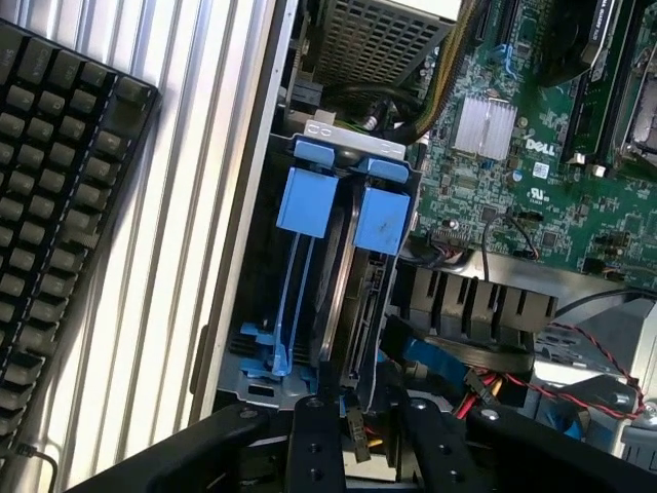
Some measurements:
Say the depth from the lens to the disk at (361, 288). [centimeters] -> 18.5 cm or so.
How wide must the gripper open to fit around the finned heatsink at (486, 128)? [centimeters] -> Something like 4.3 cm.
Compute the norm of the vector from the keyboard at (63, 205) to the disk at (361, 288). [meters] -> My estimate is 0.229 m.
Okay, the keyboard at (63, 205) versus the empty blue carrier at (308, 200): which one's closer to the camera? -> The closer one is the empty blue carrier.
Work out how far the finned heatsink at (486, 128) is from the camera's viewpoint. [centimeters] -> Maybe 31.2 cm.
